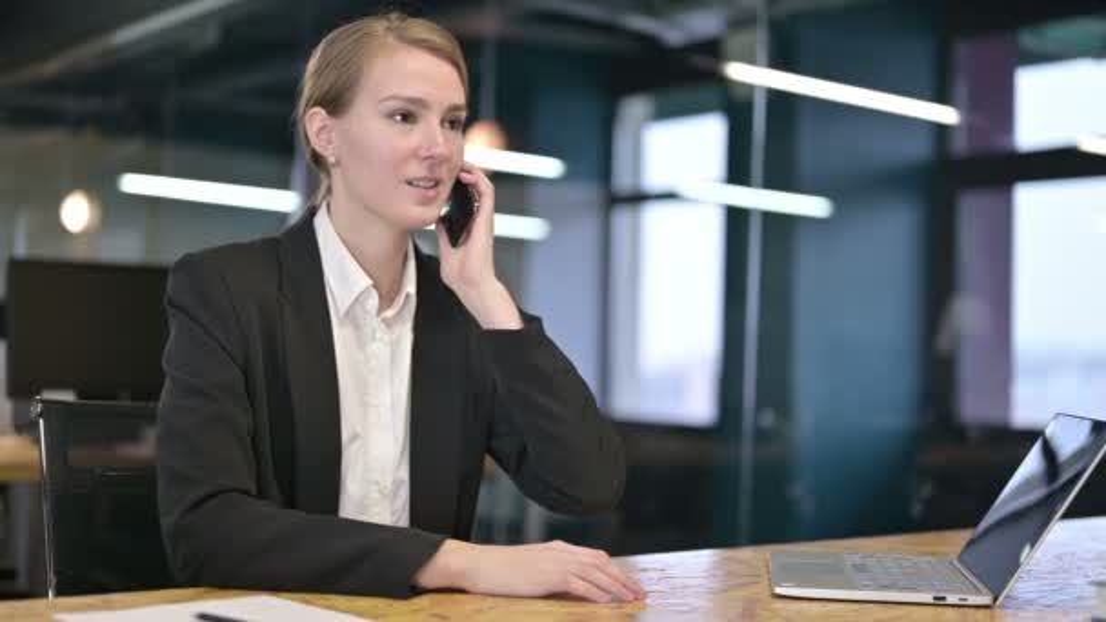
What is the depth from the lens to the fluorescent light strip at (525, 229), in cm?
607.4
